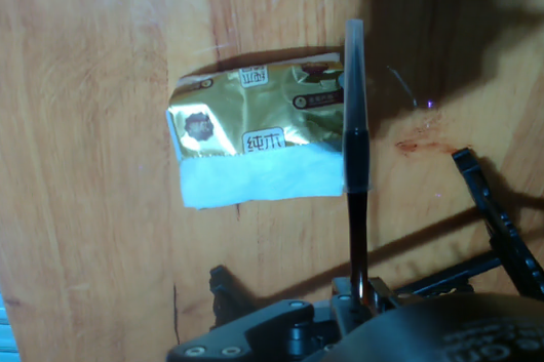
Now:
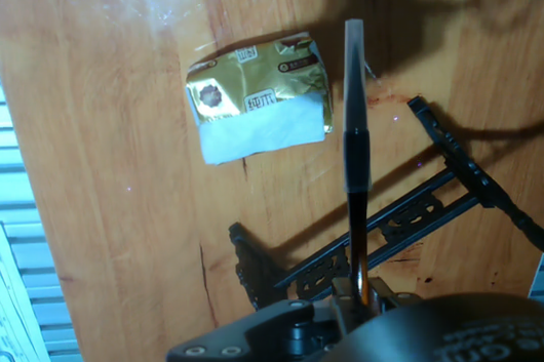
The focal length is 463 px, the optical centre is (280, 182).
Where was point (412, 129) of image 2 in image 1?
[452, 186]
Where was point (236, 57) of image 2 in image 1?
[239, 79]
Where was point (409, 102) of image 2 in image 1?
[454, 153]
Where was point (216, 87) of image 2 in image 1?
[207, 116]
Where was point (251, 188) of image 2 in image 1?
[243, 229]
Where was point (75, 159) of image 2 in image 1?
[27, 171]
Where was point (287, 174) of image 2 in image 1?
[289, 219]
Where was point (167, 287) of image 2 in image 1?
[131, 325]
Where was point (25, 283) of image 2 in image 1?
out of view
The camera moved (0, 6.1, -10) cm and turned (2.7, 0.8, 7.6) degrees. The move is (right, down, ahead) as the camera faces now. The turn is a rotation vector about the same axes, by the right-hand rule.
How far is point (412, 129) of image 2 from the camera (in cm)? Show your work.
Match in image 1: (452, 186)
Lens distortion: small
With the camera's turn undone = (452, 186) rotated by (-2.7, -0.8, -7.6) degrees = (445, 185)
Parallax in y = 185 - 129 = 56 px
Pixels from centre = 185 - 182 = 3 px
Depth = (focal length × move down - pixels from centre × move ahead) / parallax = (463 × 6.1 - 3 × (-10)) / 56 = (2824.3 - (-30)) / 56 = 2854.3 / 56 = 51.0 cm
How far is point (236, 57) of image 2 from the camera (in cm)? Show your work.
Match in image 1: (239, 79)
Lens distortion: small
With the camera's turn undone = (239, 79) rotated by (-2.7, -0.8, -7.6) degrees = (221, 108)
Parallax in y = 108 - 57 = 51 px
Pixels from centre = 108 - 182 = -74 px
Depth = (focal length × move down - pixels from centre × move ahead) / parallax = (463 × 6.1 - (-74) × (-10)) / 51 = (2824.3 - 740) / 51 = 2084.3 / 51 = 40.9 cm
